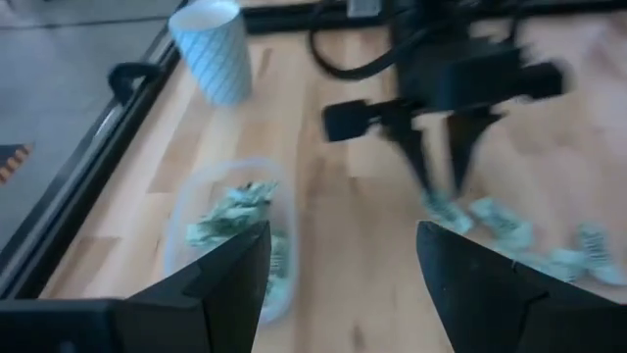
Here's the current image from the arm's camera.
Find the gripper displacement, left-right and up-down in the camera view, that aligns it with the white patterned cup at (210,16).
Answer:
Left: 141 mm; up: 112 mm.
What's the depth of the white patterned cup in this frame?
Answer:
Around 384 mm.
What is the depth value of the container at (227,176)?
Answer:
Around 346 mm.
